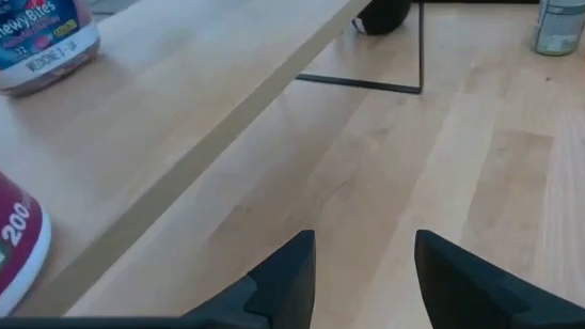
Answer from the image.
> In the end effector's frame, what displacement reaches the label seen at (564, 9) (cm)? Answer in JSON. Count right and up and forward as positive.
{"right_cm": 22.1, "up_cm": 10.7, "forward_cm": 29.3}
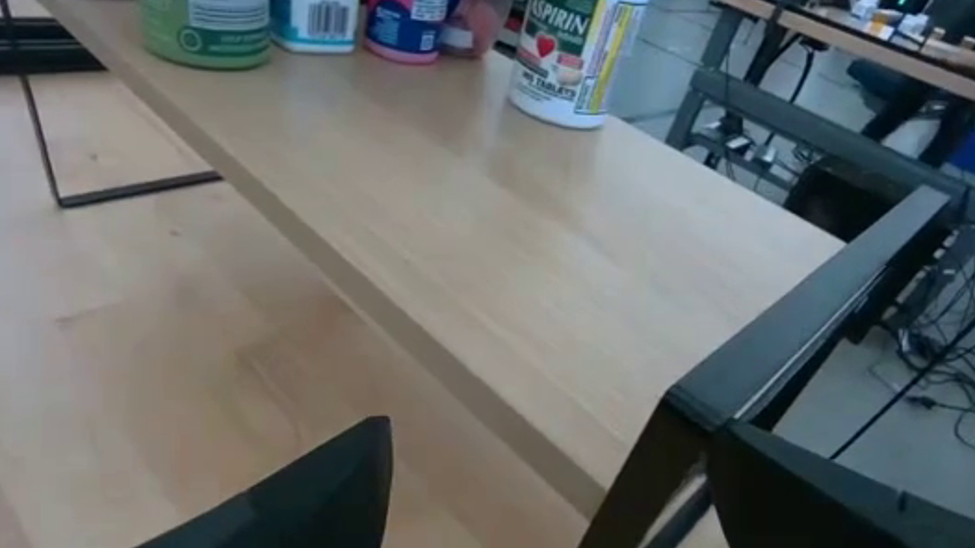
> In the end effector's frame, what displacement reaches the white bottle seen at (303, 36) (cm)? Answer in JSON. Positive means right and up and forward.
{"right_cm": -9.5, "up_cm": 8.8, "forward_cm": 20.4}
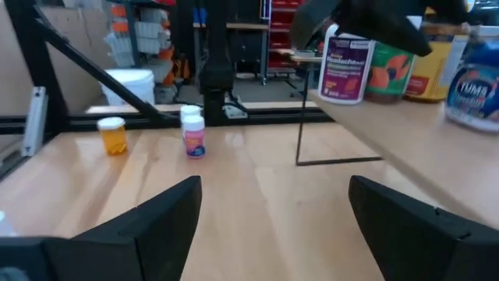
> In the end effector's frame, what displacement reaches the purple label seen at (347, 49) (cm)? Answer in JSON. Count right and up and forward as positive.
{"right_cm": 11.3, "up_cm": 5.3, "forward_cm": 24.6}
